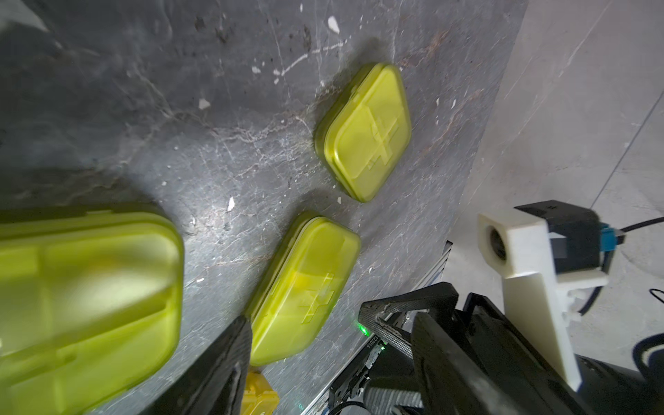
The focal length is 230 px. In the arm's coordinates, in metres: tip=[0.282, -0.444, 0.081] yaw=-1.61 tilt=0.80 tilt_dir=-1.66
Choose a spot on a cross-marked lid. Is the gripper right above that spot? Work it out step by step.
Cross-marked lid: pixel (312, 270)
Where the gripper would land: (250, 250)
Offset right in the picture ≈ 0.028 m
Offset up in the picture ≈ -0.020 m
Picture right, in the arm's axes = (cos(yaw), sin(yaw)) = (cos(-1.61), sin(-1.61)) = (-0.039, -0.999)
Picture up, in the arm's axes = (-sin(yaw), cos(yaw)) = (0.999, -0.039)
Move = offset right * picture right + offset up * picture up = 0.028 * (-0.039, -0.999) + (-0.020) * (0.999, -0.039) = (-0.021, -0.027) m
New position = tip + move = (0.282, -0.444) + (-0.021, -0.027) = (0.261, -0.471) m
Length of the move = sqrt((-0.021)^2 + (-0.027)^2) = 0.034 m
Lined up (within 0.02 m)? 0.034 >= 0.02, so no
